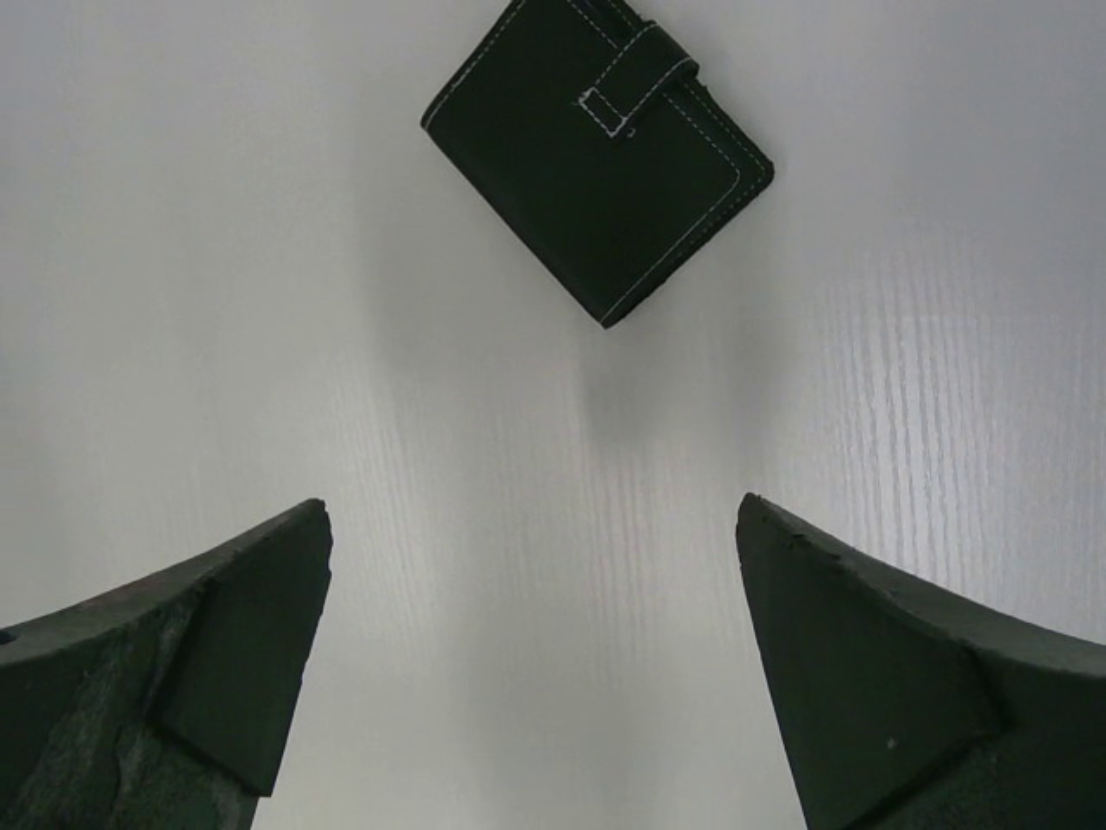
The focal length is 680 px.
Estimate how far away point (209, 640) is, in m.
0.09
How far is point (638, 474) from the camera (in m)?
0.26
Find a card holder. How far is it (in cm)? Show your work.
Location: (597, 156)
Endpoints: (503, 219), (686, 52)
Apparent size = √((686 - 503)² + (219 - 52)²) = 248 px
Real size ≈ 8.3 cm
Depth = focal length × real size / apparent size = 680 × 8.3 / 248 = 22.8 cm
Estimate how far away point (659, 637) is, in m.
0.27
